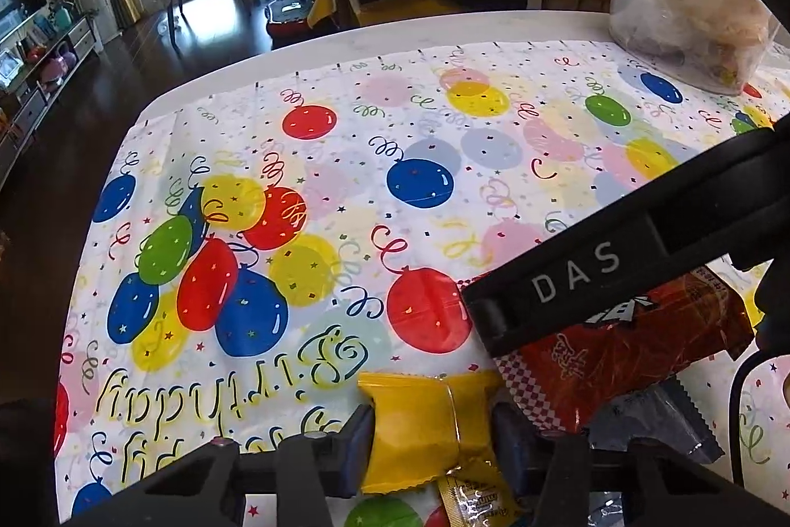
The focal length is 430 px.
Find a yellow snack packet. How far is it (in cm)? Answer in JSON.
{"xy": [432, 427], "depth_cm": 14.4}
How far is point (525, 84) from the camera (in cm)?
31.3
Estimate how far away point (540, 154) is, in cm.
26.5
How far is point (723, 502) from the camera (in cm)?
6.0
